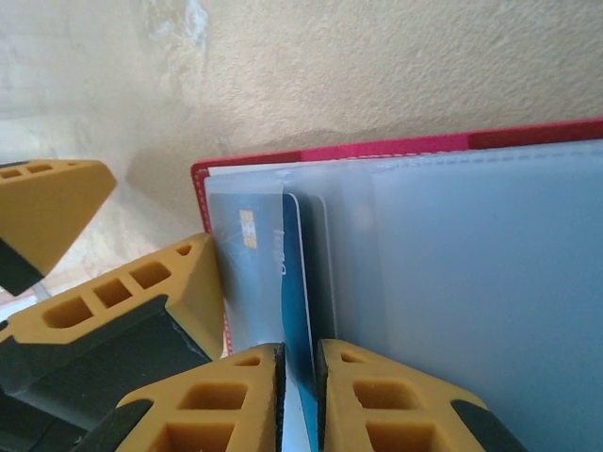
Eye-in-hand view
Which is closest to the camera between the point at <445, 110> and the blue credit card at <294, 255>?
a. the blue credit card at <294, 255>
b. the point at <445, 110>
b. the point at <445, 110>
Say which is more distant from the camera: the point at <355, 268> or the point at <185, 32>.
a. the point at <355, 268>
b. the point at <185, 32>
b. the point at <185, 32>
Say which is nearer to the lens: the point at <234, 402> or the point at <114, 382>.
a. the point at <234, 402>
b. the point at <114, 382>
a. the point at <234, 402>
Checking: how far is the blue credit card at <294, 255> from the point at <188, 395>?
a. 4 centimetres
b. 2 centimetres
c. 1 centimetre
a. 4 centimetres
